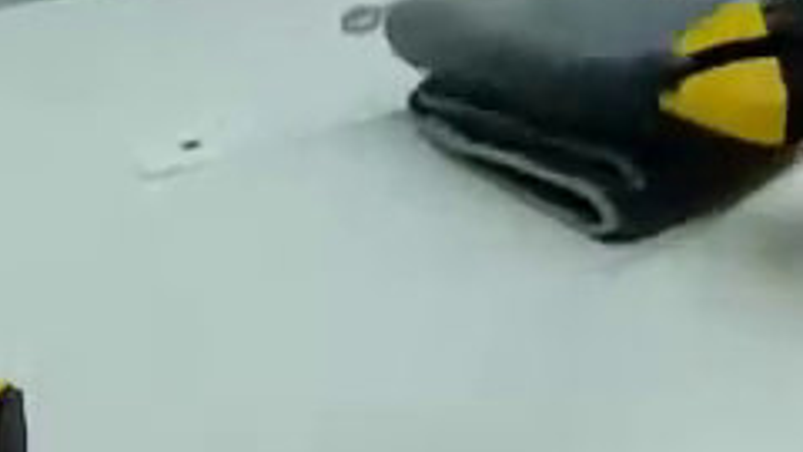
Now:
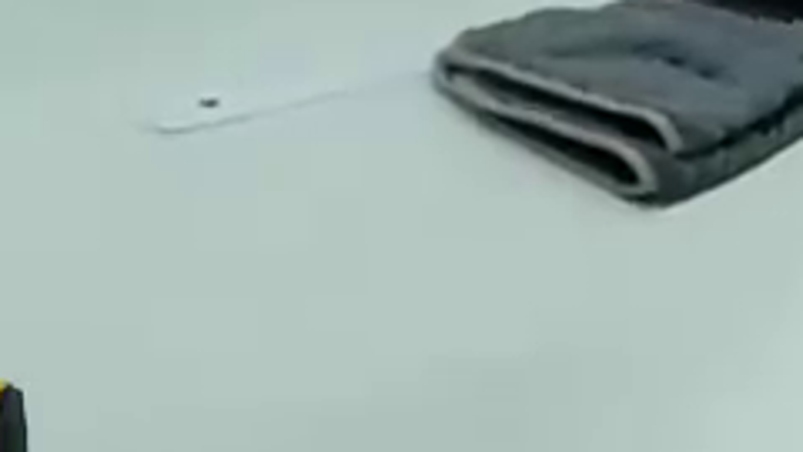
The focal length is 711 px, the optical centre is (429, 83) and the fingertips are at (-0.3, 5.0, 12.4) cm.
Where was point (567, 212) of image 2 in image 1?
[539, 254]
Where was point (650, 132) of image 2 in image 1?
[616, 170]
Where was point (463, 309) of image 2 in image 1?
[433, 352]
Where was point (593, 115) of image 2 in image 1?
[562, 154]
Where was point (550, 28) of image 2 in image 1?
[523, 64]
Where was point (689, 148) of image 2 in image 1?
[653, 187]
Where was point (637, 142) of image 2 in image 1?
[604, 181]
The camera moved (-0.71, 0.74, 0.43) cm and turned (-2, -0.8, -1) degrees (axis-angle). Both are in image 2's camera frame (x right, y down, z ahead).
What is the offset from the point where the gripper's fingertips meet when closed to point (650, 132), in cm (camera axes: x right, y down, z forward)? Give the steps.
In image 1: (616, 170)
Lens distortion: too large to triangulate
Estimated depth: about 26.5 cm
Right of the camera: about 8.6 cm
Down from the camera: about 1.9 cm
Offset = (right, down, depth) - fingertips = (8.6, 1.9, 26.5) - (-0.3, 5.0, 12.4) = (8.9, -3.1, 14.1) cm
Between the fingers? no
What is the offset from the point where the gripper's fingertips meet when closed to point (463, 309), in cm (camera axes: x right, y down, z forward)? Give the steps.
In image 1: (433, 352)
Lens distortion: small
With the camera's turn undone = (433, 352) rotated by (2, 0.8, 1) degrees = (438, 324)
Parallax in x = 438 - 463 = -25 px
Pixels from centre = 438 - 429 = 9 px
Depth = (focal length * move right - pixels from centre * move ahead) / parallax = (711 * (-0.71) - 9 * 0.43) / (-25) = (-504.81 - 3.87) / (-25) = -508.68 / (-25) = 20.3 cm
Right of the camera: about 1.0 cm
Down from the camera: about 6.7 cm
Offset = (right, down, depth) - fingertips = (1.0, 6.7, 20.3) - (-0.3, 5.0, 12.4) = (1.3, 1.7, 7.9) cm
Between the fingers? no
